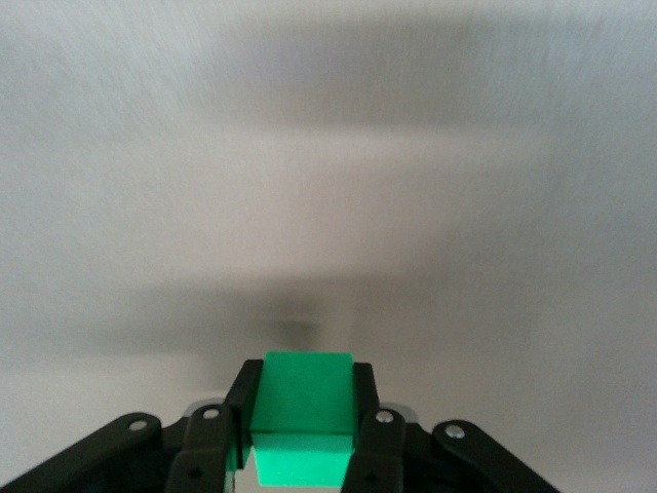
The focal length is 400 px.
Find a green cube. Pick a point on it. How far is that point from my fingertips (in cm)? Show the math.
Where the fingertips would meet: pixel (306, 401), depth ≈ 16.4 cm
Green cube: pixel (304, 413), depth ≈ 12.8 cm
Forward = object depth - fingertip depth = 12.8 - 16.4 = -3.6 cm
Right of the fingertips ≈ 0.2 cm
Down from the fingertips ≈ -1.0 cm
Straight-line distance = sqrt(forward^2 + right^2 + down^2) = sqrt((-3.6)^2 + 0.2^2 + (-1.0)^2) = 3.7 cm
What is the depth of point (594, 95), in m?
0.131
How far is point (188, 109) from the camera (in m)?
0.134
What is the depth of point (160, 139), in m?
0.138
